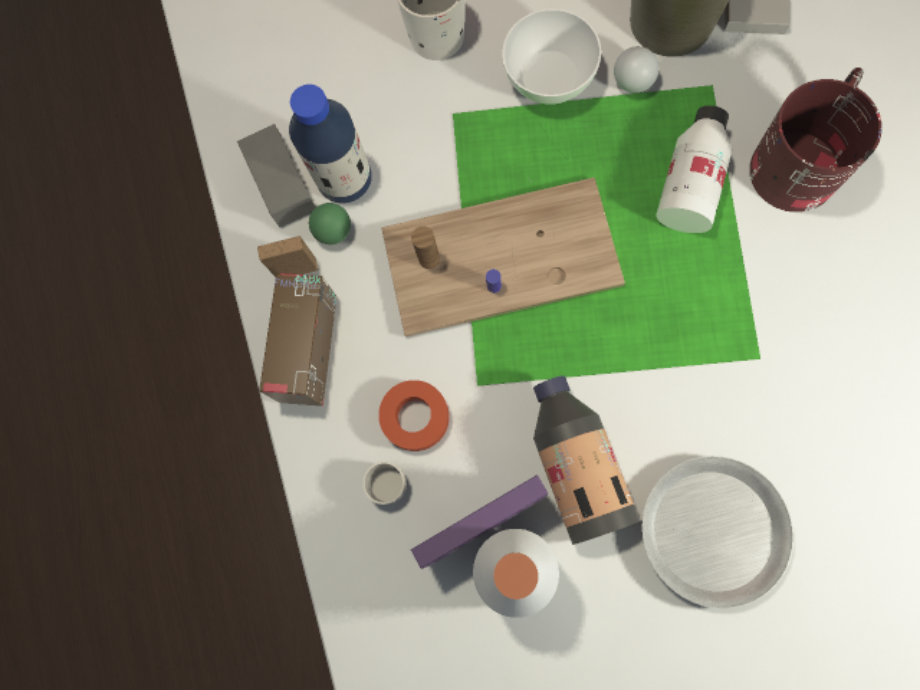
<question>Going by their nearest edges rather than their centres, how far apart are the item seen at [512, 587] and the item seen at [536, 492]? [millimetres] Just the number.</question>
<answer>6</answer>
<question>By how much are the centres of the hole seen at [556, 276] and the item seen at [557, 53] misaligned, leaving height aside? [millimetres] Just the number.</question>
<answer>211</answer>
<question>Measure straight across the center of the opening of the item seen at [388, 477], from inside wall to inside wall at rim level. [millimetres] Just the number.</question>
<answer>33</answer>
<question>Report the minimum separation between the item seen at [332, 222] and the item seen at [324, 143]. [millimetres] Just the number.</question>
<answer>10</answer>
